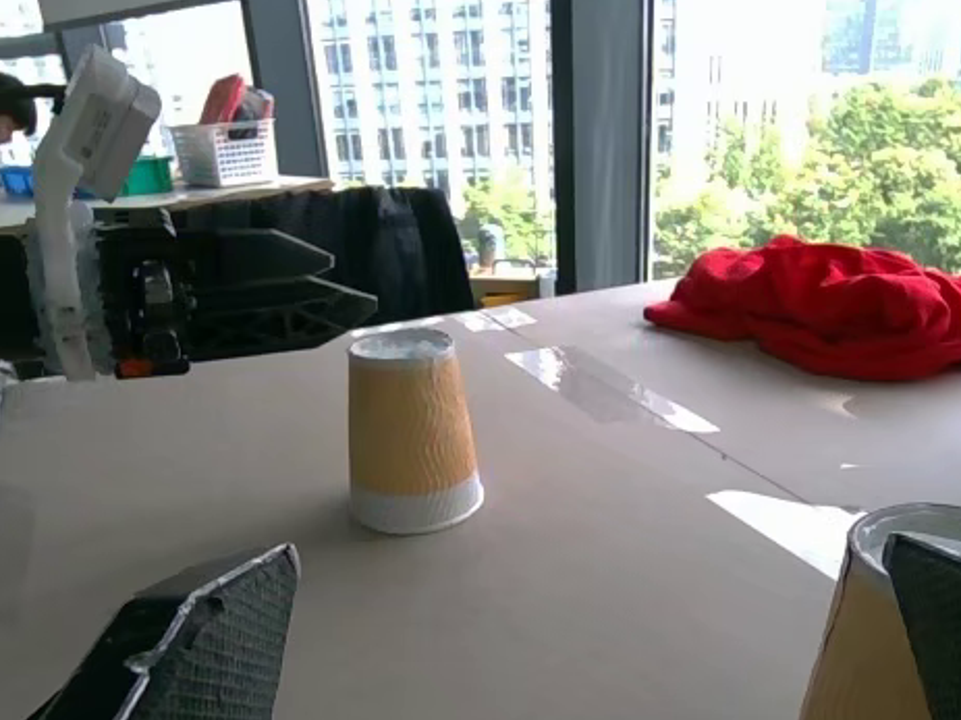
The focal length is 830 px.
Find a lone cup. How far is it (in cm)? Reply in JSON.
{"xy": [416, 432], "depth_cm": 37.1}
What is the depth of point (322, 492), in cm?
44.5
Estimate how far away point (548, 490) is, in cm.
43.0
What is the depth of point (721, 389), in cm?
55.7
